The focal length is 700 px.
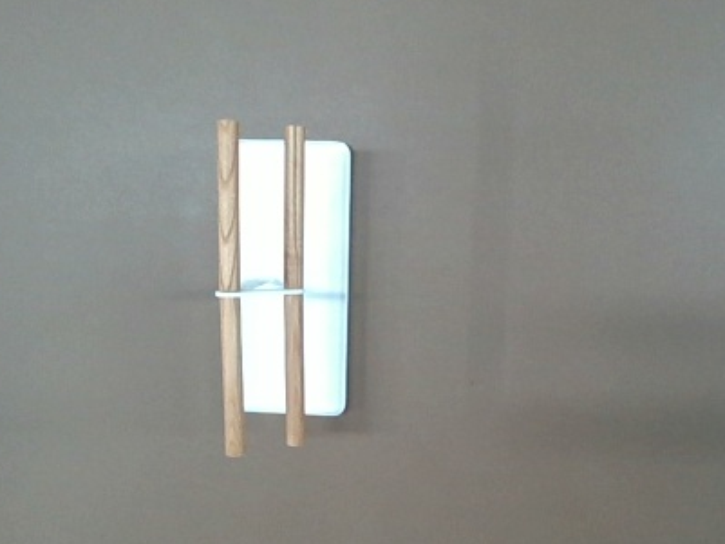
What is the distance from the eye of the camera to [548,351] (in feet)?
1.980

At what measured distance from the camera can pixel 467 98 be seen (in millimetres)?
601

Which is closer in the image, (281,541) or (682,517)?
(682,517)

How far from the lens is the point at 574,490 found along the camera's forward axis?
607 millimetres

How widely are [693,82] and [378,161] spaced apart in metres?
0.269

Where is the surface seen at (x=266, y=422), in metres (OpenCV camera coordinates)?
(-0.087, 0.139, 0.642)

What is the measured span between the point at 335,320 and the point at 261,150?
0.159 metres

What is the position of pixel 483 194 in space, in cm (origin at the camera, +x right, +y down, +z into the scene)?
(10.4, -6.6, 60.4)

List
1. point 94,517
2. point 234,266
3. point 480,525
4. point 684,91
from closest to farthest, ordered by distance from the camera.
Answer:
1. point 234,266
2. point 684,91
3. point 480,525
4. point 94,517

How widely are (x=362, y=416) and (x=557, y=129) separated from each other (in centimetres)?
30.2

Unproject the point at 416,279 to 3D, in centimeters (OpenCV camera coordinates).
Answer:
(4.8, 0.7, 61.6)

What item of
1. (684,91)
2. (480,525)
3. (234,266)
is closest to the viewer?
(234,266)

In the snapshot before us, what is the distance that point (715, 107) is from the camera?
0.575 meters

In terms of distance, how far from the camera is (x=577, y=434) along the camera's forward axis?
604 mm

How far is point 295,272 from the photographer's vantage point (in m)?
0.528

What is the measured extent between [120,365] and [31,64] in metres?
0.275

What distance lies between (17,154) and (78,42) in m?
0.113

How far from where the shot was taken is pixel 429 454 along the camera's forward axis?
2.044ft

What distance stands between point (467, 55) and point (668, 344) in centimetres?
30.1

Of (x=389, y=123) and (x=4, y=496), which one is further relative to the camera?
(x=4, y=496)

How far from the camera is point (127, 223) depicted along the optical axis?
25.50 inches

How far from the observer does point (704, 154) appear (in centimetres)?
57.8

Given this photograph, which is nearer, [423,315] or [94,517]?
[423,315]
